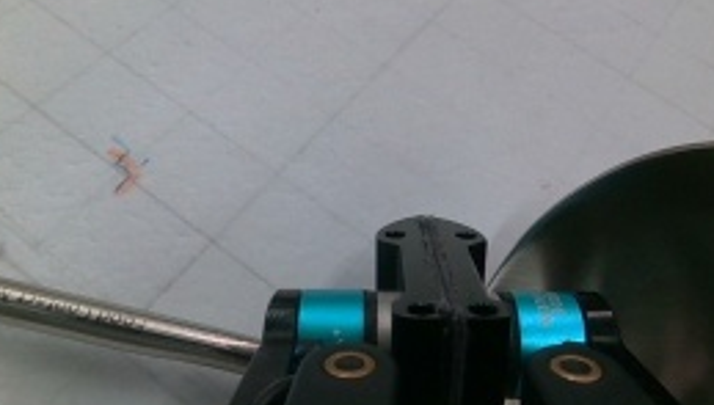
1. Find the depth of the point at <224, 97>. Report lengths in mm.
The distance from the camera to the point at <224, 97> is 130mm.
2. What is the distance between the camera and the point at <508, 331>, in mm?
The distance from the camera to the point at <508, 331> is 73mm.
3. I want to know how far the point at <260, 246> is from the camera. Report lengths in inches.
Relative to the camera, the point at <260, 246> sits at a depth of 4.5in.
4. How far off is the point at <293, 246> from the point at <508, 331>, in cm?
Measured in 3D, the distance from the point at <508, 331> to the point at <293, 246> is 5.2cm.
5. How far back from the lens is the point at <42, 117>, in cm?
The distance between the lens and the point at <42, 117> is 12.1cm.
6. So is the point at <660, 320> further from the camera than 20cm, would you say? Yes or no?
No
